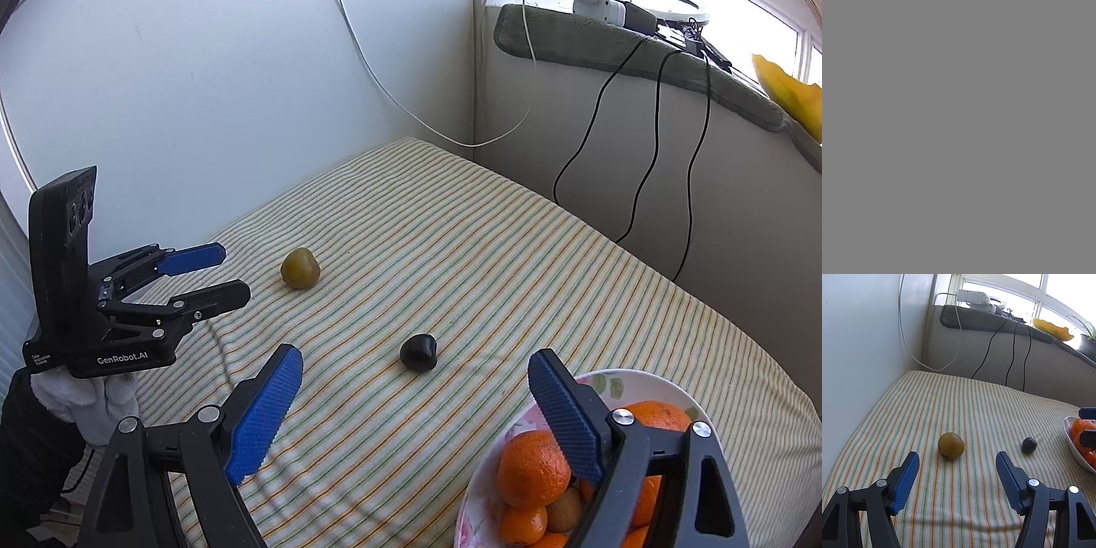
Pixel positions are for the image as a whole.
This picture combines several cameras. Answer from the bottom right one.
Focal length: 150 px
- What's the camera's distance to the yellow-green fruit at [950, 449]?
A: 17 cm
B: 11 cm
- A
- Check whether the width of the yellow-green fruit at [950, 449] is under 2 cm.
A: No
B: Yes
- A
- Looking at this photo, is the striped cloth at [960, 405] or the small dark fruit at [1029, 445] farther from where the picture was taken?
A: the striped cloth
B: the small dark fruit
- A
